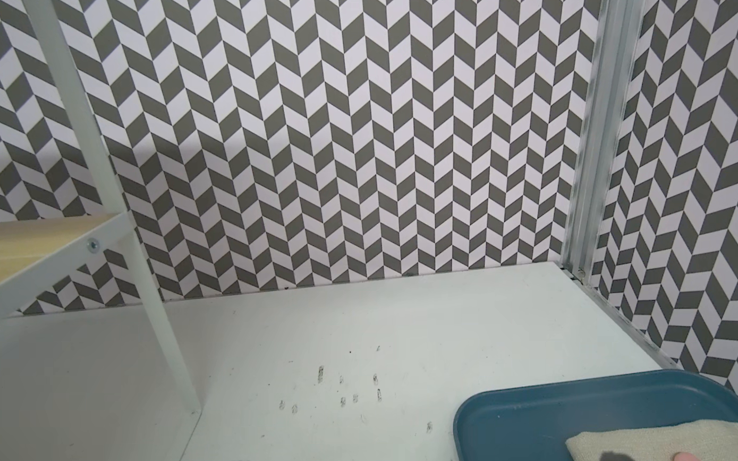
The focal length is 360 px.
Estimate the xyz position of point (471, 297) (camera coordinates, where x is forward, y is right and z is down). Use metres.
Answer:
(0.438, 0.132, 0.080)

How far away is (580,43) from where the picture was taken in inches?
16.12

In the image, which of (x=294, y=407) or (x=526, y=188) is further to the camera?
(x=526, y=188)

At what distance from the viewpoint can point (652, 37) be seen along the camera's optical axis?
38.1 centimetres

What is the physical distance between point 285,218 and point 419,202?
171 millimetres

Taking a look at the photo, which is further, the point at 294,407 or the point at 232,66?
the point at 232,66

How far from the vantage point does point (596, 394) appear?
279 mm

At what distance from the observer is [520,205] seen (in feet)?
1.56

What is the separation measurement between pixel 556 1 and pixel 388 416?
0.43m

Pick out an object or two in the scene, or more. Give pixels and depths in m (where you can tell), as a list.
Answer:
- cream cloth (638, 447)
- blue tray (500, 430): 0.253 m

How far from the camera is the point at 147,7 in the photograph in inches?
15.09

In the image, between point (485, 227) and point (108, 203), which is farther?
point (485, 227)

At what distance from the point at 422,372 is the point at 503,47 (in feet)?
1.12

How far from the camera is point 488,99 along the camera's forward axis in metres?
0.43

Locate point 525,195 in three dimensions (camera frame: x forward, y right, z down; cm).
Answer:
(47.0, 21.2, -4.3)

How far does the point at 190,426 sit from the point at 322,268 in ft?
0.77

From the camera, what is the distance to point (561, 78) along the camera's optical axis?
422 millimetres

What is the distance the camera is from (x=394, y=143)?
0.44 meters
